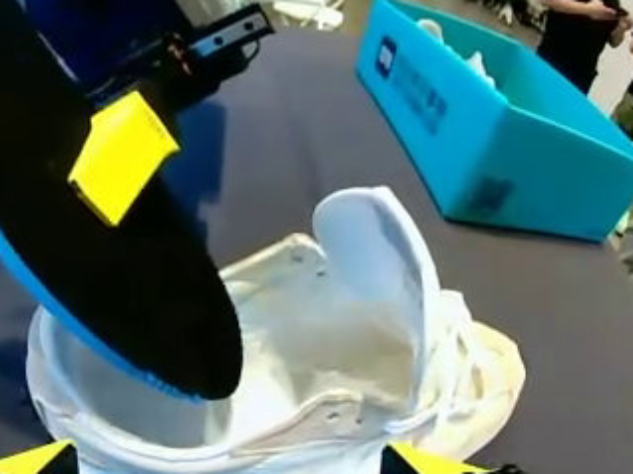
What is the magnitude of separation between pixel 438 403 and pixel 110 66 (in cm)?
21.5

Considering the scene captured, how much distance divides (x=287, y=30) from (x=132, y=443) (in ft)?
2.630

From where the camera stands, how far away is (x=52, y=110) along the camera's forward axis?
0.103m

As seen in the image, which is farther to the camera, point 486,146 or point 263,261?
point 486,146

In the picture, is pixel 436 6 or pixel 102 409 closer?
pixel 102 409

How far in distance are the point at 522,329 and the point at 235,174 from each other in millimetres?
304

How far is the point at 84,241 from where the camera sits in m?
0.101

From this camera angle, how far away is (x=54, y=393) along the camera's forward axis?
0.393 feet

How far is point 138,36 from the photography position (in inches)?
6.80

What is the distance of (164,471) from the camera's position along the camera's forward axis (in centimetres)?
13.2

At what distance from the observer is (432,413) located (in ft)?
0.540

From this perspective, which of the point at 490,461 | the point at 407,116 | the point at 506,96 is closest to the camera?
the point at 490,461

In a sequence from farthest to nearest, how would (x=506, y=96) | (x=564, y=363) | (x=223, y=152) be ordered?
1. (x=506, y=96)
2. (x=223, y=152)
3. (x=564, y=363)

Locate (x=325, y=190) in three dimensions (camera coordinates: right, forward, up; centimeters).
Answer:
(0.9, 40.6, 4.5)

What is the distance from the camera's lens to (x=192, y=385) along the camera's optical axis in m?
0.126

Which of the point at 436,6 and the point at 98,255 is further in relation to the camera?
the point at 436,6

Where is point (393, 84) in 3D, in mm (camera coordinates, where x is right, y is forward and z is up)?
(108, 532, 204)

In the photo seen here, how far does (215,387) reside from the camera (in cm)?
14.0

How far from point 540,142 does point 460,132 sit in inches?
3.25

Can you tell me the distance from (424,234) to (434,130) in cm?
12.6

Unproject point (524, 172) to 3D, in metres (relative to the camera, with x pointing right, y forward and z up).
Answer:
(0.214, 0.388, 0.071)

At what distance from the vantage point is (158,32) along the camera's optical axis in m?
0.174

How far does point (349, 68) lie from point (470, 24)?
0.235 metres
